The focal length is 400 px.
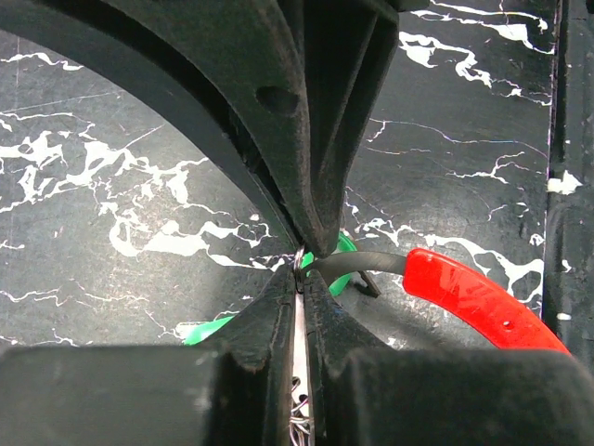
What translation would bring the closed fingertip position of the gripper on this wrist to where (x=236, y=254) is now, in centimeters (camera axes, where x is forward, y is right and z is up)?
(5.1, -3.1, 0.4)

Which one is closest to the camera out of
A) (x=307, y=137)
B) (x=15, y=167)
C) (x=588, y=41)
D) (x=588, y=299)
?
(x=307, y=137)

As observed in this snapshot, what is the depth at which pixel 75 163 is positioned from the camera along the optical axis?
0.222m

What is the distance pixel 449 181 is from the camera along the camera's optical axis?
0.210 meters

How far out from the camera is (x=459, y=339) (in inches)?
7.17

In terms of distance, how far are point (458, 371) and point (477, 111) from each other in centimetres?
22.6

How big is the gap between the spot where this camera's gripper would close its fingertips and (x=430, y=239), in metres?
0.083

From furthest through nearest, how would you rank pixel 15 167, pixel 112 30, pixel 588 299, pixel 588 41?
pixel 588 41 > pixel 15 167 > pixel 588 299 > pixel 112 30

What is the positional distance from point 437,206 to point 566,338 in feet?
0.280

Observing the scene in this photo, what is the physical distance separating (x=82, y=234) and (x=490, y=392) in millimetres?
216

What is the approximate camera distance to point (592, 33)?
24.4cm

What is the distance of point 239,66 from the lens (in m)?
0.067

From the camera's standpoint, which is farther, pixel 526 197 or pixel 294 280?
pixel 526 197

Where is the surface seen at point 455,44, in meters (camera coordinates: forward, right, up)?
(0.242, 0.097, 0.109)

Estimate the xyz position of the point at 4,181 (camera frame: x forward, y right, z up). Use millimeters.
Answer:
(219, -159, 22)

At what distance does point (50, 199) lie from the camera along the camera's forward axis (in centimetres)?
21.5

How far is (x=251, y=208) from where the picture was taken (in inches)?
8.20

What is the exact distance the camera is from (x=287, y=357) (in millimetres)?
74

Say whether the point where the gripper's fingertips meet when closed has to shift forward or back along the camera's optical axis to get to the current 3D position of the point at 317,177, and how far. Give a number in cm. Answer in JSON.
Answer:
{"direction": "back", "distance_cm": 3.5}

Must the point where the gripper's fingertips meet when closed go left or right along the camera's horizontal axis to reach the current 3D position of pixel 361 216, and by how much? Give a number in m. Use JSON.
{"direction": "right", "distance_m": 0.032}

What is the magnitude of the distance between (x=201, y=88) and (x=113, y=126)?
17.0cm

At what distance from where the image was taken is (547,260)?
0.651ft

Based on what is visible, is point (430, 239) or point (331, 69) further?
point (430, 239)

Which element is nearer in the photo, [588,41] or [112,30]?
[112,30]

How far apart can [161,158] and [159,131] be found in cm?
1.8

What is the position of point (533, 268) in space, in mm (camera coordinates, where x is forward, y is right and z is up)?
(192, 115, -22)

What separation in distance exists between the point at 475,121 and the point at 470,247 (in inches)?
2.96
